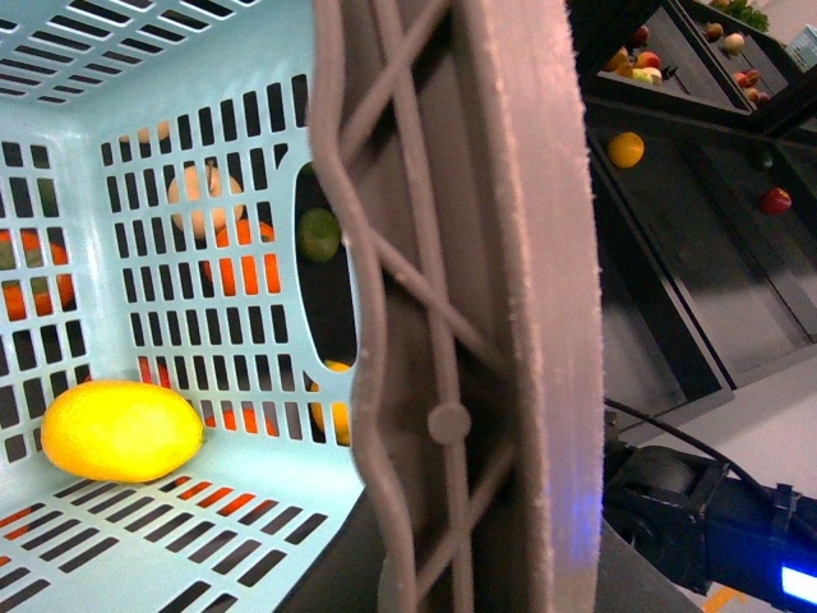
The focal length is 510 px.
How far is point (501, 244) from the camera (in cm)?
6.3
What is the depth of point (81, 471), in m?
0.273
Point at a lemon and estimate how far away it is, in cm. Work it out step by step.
Pixel: (109, 431)
Edge pixels: (122, 381), (122, 480)
Apparent size = 480 - 381 = 99 px
Real size ~ 5.4 cm
Depth = focal length * real size / apparent size = 510 * 5.4 / 99 = 27.8 cm
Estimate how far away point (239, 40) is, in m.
0.247
